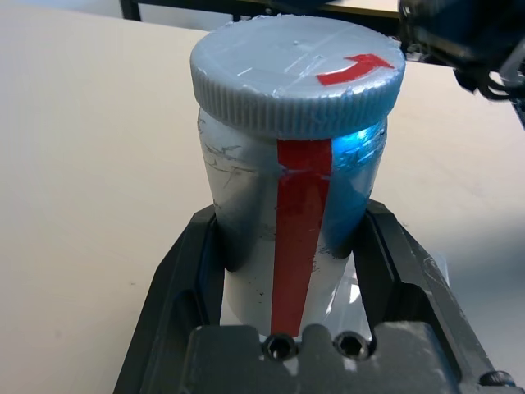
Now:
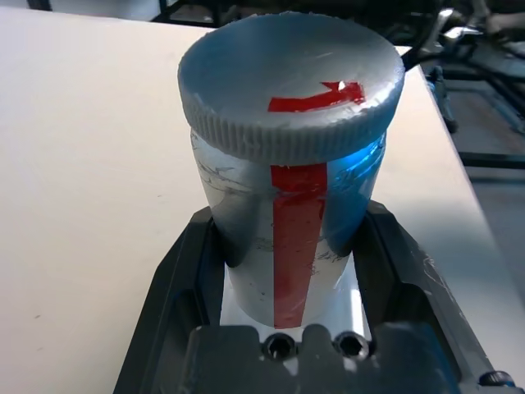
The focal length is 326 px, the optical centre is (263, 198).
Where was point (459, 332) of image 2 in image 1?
on the gripper
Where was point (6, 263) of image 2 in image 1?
[91, 233]
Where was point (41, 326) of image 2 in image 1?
[117, 292]
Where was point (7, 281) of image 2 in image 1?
[92, 250]
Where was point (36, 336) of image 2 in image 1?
[113, 300]
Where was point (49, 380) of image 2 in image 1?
[122, 341]
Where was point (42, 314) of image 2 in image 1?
[118, 283]
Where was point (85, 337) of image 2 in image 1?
hidden
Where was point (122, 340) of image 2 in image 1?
hidden
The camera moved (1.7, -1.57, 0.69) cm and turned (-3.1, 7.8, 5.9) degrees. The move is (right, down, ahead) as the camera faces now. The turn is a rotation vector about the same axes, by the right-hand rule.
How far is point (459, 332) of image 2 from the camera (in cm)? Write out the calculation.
Same point in image 1: it moves with the camera, so can't triangulate
Depth by eye ≈ 6.5 cm
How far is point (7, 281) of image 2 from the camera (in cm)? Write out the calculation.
Same point in image 1: (92, 250)
Lens distortion: small
With the camera's turn undone = (92, 250) rotated by (3.1, -7.8, -5.9) degrees = (39, 257)
Shift in x = 39 - 7 = 32 px
Pixels from centre = 39 - 263 = -224 px
Depth = (focal length × move right - pixels from centre × move ahead) / shift = (326 × 1.7 - (-224) × 0.69) / 32 = (554.2 - (-154.56)) / 32 = 708.76 / 32 = 22.1 cm
